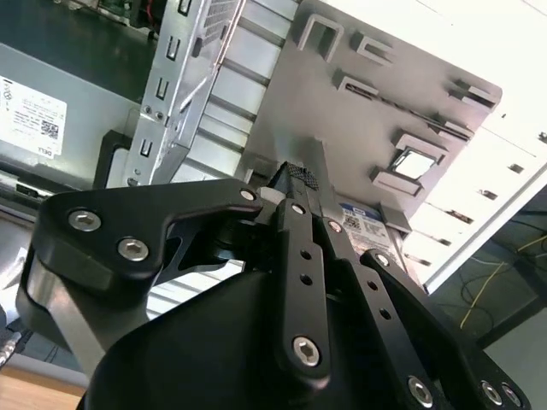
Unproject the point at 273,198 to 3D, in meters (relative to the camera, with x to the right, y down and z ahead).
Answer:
(0.001, -0.002, 0.138)

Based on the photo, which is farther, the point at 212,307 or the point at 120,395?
the point at 212,307

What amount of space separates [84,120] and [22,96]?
1.43 inches

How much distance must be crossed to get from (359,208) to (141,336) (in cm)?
34.5

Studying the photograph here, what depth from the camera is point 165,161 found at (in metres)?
0.33

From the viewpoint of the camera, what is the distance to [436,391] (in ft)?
0.23

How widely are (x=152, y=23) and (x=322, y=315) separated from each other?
17.4 centimetres

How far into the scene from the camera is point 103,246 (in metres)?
0.07

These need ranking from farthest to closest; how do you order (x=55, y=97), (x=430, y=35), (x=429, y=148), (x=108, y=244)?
1. (x=429, y=148)
2. (x=430, y=35)
3. (x=55, y=97)
4. (x=108, y=244)

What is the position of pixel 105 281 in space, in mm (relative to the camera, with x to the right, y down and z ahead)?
(-34, 16, 68)

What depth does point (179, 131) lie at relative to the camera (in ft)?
1.13

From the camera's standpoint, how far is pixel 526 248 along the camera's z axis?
1.41 meters

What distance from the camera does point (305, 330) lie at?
0.07 meters

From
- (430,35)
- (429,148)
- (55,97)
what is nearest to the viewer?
(55,97)

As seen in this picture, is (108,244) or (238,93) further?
(238,93)

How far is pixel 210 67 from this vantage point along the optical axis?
10.12 inches

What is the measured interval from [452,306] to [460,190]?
1509mm

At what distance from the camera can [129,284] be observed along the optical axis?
7.0 centimetres

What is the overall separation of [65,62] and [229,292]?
0.622 feet

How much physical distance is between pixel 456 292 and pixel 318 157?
5.218ft

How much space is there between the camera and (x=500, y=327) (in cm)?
169.5

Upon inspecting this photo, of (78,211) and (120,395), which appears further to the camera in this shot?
(78,211)

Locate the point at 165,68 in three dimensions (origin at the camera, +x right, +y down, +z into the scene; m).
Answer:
(-0.055, -0.069, 0.173)
